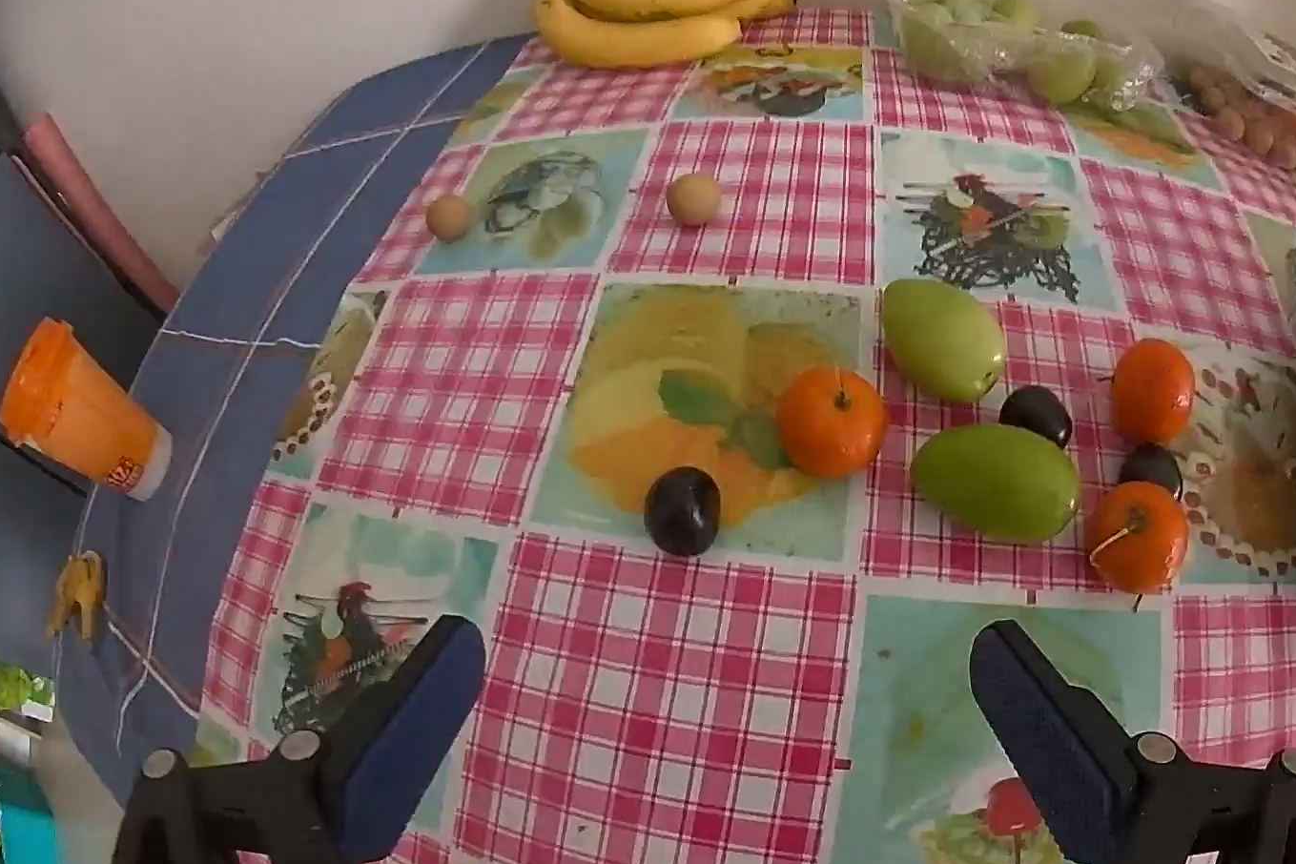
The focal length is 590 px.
Question: Do you know how wide the dark round plum at column 682, row 509 is in inches? Roughly is fine. Reply in plain English.
Answer: roughly 1 inch

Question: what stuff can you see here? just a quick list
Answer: fruit, patterned tablecloth, orange cup, gripper fingers

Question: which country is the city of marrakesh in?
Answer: marrakesh is in morocco.

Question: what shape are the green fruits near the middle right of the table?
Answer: they're oval, kind of like eggs.

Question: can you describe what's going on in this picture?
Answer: a gripper with two dark fingers is reaching over a table covered in a patterned cloth. various bits of fruit are spread around on it, with more piled up at the back. a plain pale wall is behind the table.

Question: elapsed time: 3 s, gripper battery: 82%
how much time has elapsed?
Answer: 3 s

